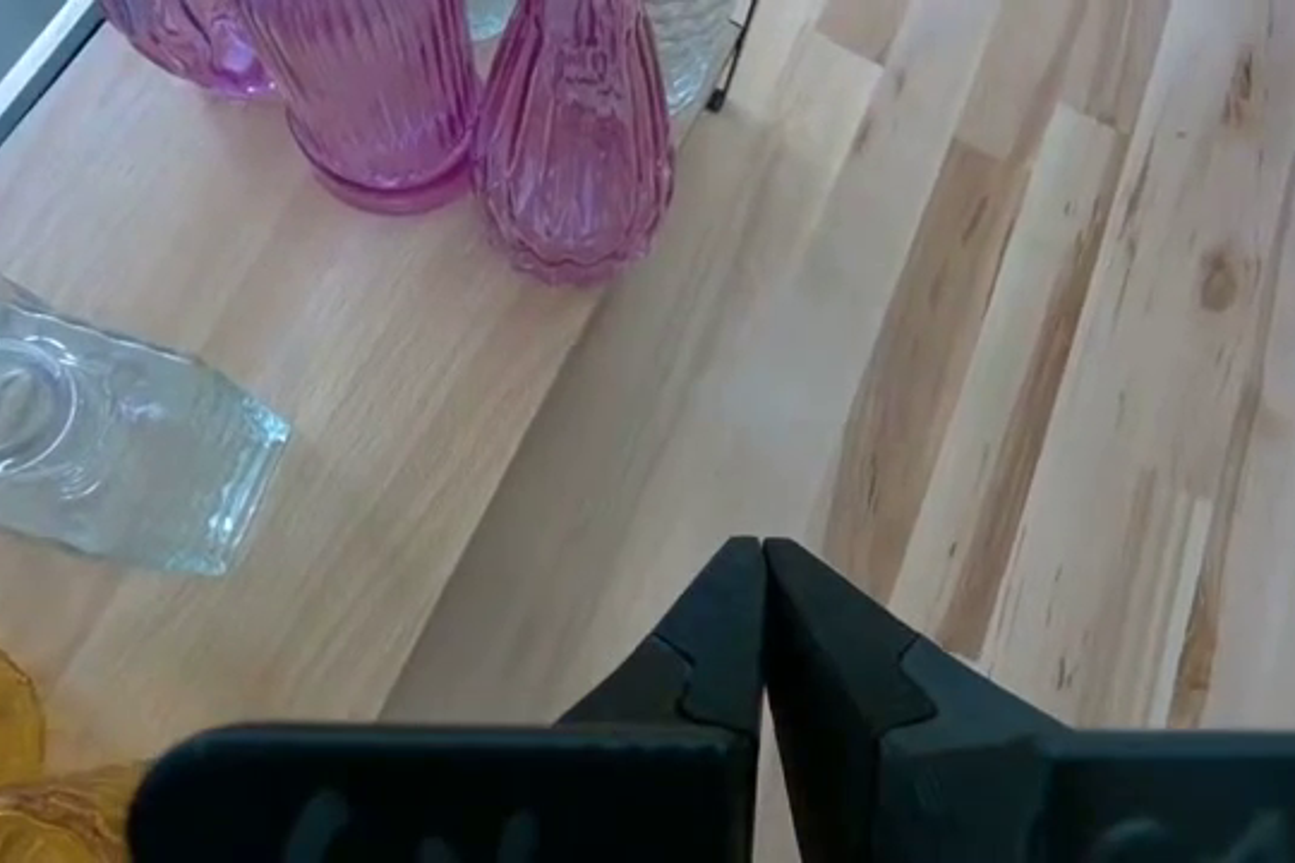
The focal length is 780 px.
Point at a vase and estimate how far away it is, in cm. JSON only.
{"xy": [574, 140], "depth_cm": 22.2}
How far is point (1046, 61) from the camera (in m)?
0.397
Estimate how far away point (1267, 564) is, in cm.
35.3
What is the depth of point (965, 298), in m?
0.357
